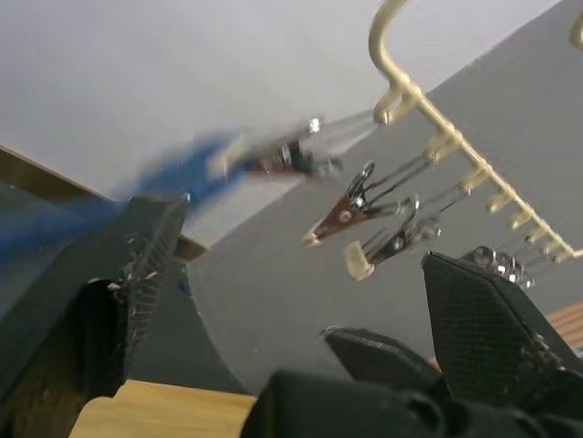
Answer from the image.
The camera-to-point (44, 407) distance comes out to 62 millimetres.
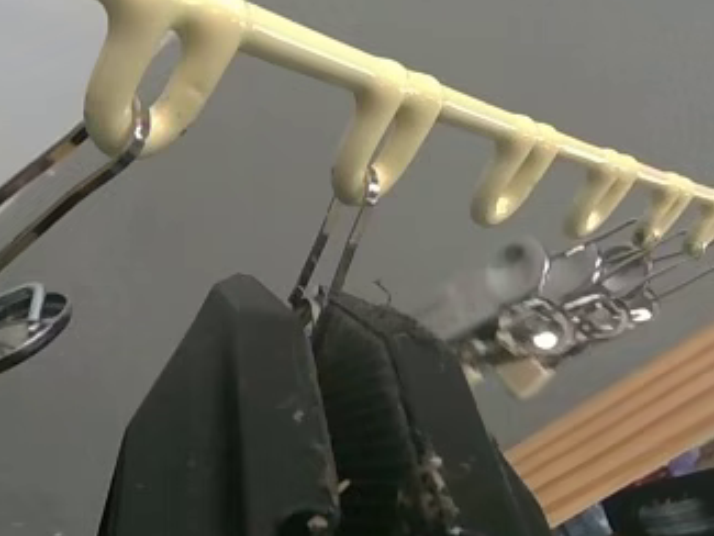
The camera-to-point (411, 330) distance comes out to 87 millimetres.
